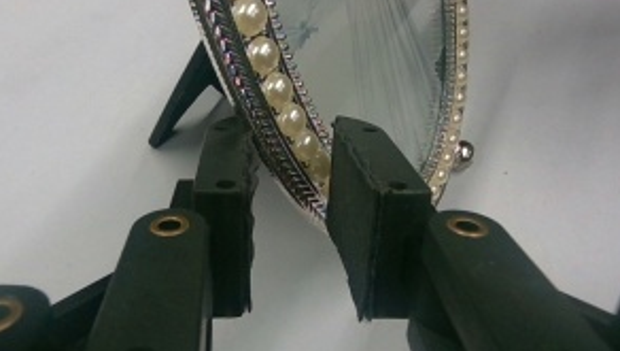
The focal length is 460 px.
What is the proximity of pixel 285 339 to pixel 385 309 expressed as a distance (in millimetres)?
75

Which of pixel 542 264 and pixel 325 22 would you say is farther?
pixel 542 264

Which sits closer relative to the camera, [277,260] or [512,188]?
[277,260]

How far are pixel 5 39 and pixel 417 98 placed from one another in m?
0.24

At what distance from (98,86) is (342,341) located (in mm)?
174

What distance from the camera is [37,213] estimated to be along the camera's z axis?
0.18 metres

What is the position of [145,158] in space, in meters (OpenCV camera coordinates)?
(-0.074, -0.008, 0.200)

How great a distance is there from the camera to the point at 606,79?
236 mm

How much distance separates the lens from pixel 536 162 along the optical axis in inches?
8.02

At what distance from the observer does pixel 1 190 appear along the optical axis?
0.19m

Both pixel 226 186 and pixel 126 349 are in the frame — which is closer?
pixel 126 349

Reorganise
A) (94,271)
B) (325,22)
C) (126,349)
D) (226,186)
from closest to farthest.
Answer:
(126,349) → (226,186) → (325,22) → (94,271)

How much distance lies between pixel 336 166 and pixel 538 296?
49 mm

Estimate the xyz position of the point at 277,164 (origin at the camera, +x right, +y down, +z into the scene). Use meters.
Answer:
(-0.008, -0.002, 0.104)

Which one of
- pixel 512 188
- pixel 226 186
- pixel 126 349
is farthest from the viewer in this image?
pixel 512 188

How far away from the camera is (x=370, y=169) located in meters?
0.09

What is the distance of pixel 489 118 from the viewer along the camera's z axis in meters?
0.22

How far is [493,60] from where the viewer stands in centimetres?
24.5

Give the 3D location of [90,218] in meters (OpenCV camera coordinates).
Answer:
(-0.090, 0.017, 0.181)

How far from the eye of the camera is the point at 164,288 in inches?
2.41

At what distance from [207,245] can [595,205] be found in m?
0.17

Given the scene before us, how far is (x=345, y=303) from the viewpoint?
16.3 cm

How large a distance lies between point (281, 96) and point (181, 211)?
1.43 inches
